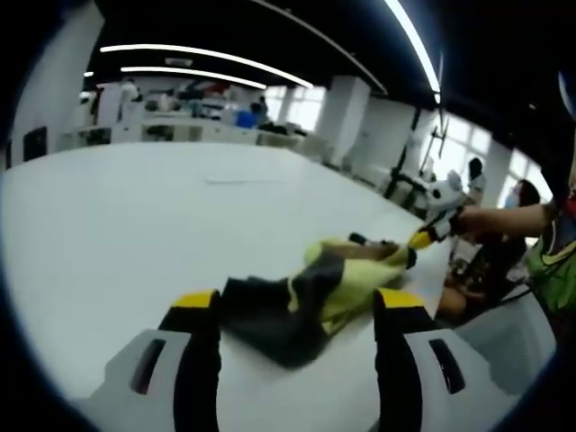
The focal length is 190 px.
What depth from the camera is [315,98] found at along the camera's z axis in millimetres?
4742

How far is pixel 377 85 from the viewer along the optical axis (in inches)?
142.78

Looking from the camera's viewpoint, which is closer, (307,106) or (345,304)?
(345,304)

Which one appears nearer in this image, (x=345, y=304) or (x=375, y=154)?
(x=345, y=304)

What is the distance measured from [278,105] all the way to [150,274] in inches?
251.41

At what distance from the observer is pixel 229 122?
8.586 ft

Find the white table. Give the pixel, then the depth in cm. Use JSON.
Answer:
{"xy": [134, 225], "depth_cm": 23.9}

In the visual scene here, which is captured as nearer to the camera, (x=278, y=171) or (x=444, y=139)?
(x=278, y=171)

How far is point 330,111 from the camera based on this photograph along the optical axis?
4128 millimetres

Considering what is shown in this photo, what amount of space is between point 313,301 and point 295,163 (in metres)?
0.862

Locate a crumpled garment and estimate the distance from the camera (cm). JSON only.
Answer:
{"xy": [310, 297], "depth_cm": 17.9}

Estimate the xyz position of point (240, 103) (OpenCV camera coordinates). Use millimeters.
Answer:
(-1788, -3528, 5358)

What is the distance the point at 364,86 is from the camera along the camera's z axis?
3.750 meters

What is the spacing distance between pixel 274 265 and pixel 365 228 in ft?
0.989

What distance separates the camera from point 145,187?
1.155 ft

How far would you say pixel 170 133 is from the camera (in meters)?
3.677

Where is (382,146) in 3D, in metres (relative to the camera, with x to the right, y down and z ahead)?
(2.138, -1.604, 4.200)

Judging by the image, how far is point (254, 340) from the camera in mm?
158

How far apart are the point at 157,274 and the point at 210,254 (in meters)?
0.086
